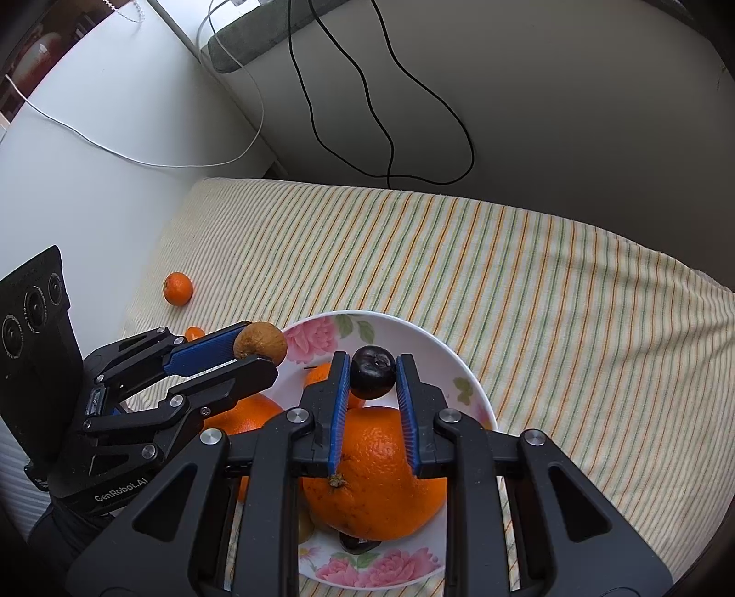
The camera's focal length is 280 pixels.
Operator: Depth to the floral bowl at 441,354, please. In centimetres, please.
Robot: Its depth is about 13.9 centimetres.
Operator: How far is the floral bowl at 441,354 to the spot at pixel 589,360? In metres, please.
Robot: 0.099 metres
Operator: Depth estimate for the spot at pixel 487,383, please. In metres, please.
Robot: I'd estimate 0.152 metres.
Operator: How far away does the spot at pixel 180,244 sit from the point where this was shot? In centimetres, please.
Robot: I'd say 34.2 centimetres.
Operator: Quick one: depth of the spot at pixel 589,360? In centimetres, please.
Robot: 13.0 centimetres from the camera.
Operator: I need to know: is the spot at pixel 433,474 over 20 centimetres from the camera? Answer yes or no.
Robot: no
